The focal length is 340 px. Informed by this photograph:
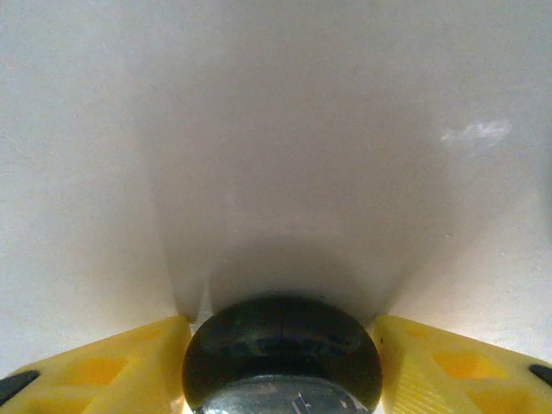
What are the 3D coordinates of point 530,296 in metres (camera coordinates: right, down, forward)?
(0.061, 0.022, 0.081)

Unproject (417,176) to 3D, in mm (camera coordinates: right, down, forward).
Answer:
(26, -5, 62)

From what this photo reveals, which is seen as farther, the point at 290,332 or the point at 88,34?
the point at 290,332

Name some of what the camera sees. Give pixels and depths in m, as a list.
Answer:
- black case (280,354): 0.070 m

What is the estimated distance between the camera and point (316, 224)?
0.069 metres

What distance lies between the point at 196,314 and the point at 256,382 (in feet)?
0.083

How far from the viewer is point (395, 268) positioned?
0.250 feet

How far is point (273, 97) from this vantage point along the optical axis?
0.054 m

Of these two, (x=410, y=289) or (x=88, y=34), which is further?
(x=410, y=289)

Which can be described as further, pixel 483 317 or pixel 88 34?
pixel 483 317

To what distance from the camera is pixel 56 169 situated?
62 mm

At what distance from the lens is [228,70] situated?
5.2cm

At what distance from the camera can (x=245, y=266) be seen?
77 millimetres

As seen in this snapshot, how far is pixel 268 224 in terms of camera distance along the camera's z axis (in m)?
0.069

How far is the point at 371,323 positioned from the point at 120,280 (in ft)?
0.209

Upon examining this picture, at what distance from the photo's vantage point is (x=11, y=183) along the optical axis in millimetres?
64

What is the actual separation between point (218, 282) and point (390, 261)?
4.0 centimetres

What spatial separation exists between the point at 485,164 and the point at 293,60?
39 millimetres
